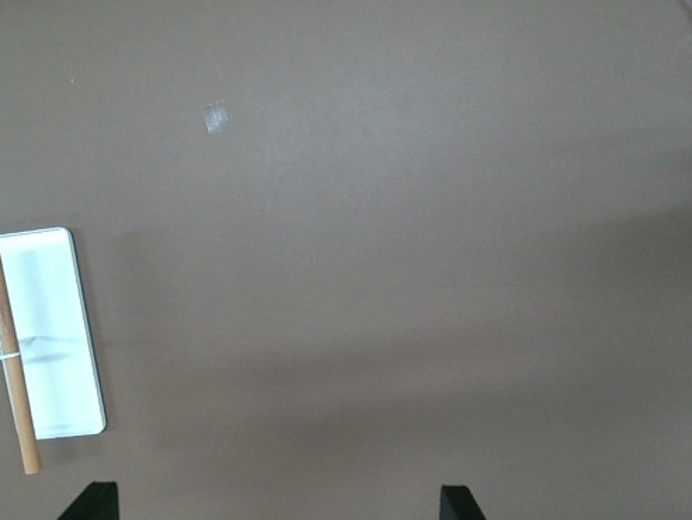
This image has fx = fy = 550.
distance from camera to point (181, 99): 58 cm
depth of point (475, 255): 59 cm
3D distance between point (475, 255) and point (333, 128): 20 cm
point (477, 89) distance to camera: 57 cm
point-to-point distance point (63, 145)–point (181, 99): 14 cm
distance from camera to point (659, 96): 57 cm
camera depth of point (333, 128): 58 cm
